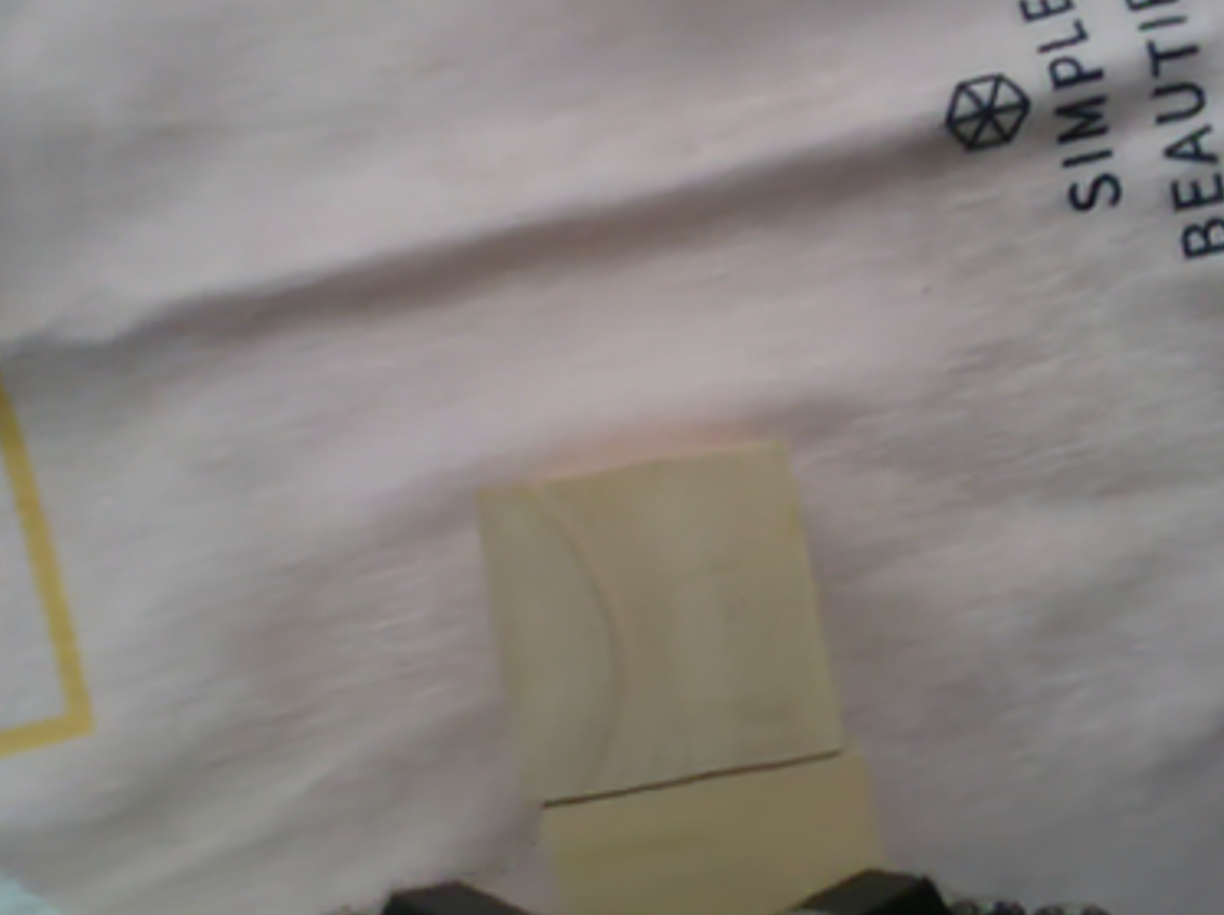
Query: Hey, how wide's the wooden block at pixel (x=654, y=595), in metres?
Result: roughly 0.059 m
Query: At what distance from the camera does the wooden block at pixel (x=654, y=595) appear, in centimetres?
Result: About 27.3 cm.
